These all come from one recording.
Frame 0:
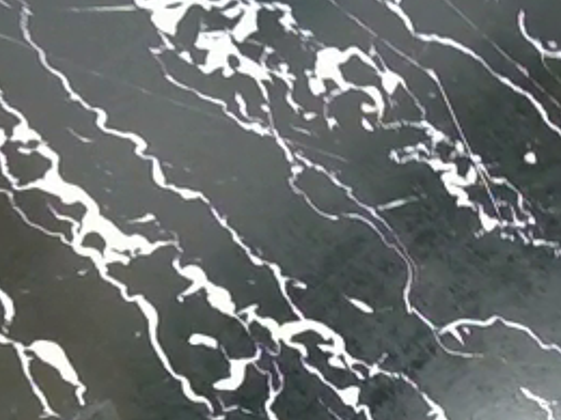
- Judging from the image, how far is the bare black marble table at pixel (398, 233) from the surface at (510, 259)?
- I'd say 2.0 inches.
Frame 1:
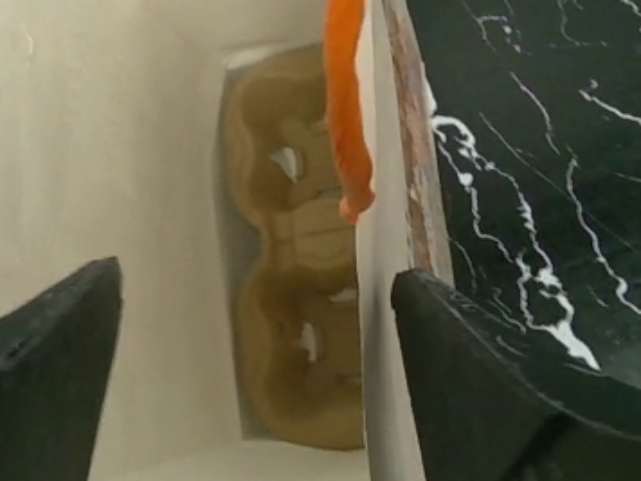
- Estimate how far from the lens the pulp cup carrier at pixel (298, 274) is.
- Looks like 15.0 inches.
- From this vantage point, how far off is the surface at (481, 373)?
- Its depth is about 3.8 inches.
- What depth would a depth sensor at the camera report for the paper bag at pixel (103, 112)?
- Maybe 10.6 inches.
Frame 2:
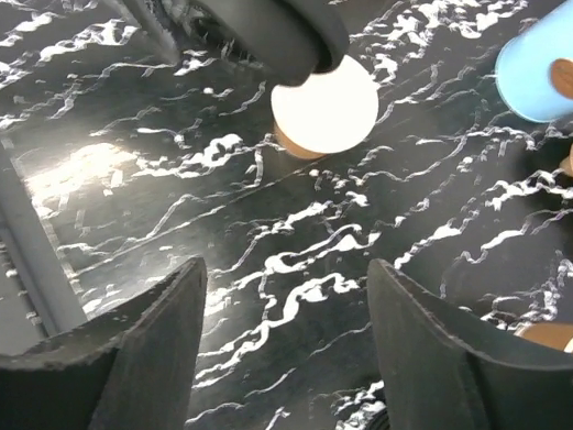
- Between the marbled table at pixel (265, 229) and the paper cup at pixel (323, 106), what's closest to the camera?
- Pretty sure it's the paper cup.
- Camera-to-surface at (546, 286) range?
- That's 18.5 inches.
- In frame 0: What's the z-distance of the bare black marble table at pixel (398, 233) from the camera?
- The camera is 14.6 inches from the bare black marble table at pixel (398, 233).
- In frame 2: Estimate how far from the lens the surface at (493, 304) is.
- I'd estimate 18.1 inches.
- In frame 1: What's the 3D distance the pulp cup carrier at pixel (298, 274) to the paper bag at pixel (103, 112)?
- My estimate is 5.9 inches.
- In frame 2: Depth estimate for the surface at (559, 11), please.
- 16.0 inches or so.
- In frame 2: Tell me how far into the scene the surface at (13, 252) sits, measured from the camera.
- 15.9 inches.
